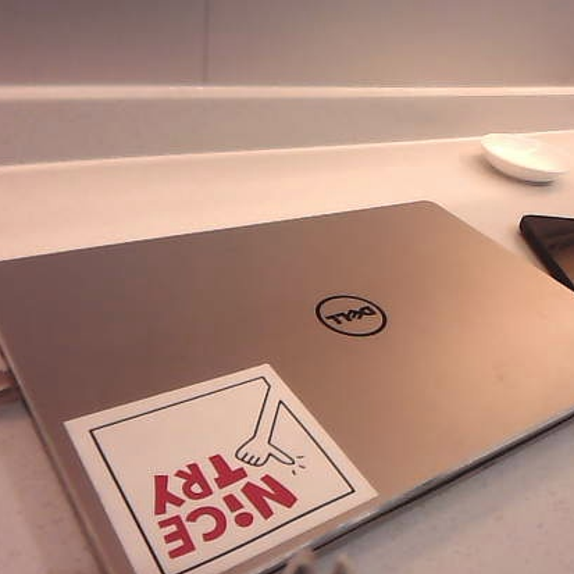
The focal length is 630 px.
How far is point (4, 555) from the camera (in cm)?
22.5
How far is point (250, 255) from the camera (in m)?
0.387
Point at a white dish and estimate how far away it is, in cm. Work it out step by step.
Location: (526, 159)
Edges: (482, 146), (568, 170)
Size in the image = √((568 - 482)² + (170 - 146)²) = 89 px
Physical size ≈ 9.3 cm
Distance = focal length × physical size / size in the image = 630 × 9.3 / 89 = 65.8 cm
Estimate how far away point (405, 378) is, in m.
0.317
